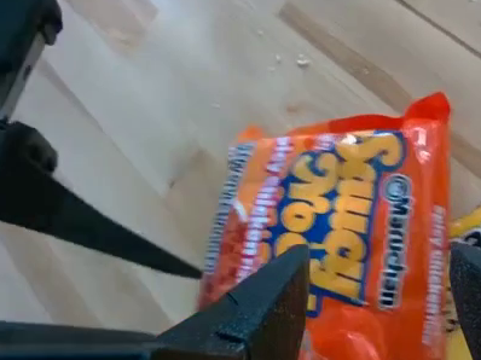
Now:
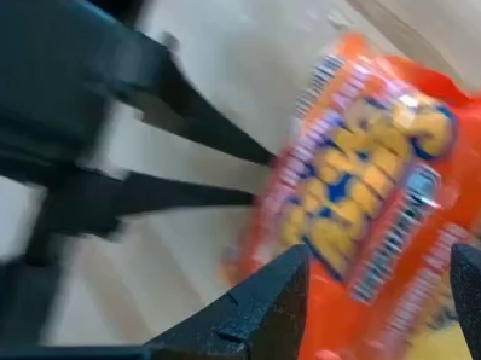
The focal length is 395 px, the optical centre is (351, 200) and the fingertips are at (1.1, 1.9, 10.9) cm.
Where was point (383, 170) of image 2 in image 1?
[355, 195]
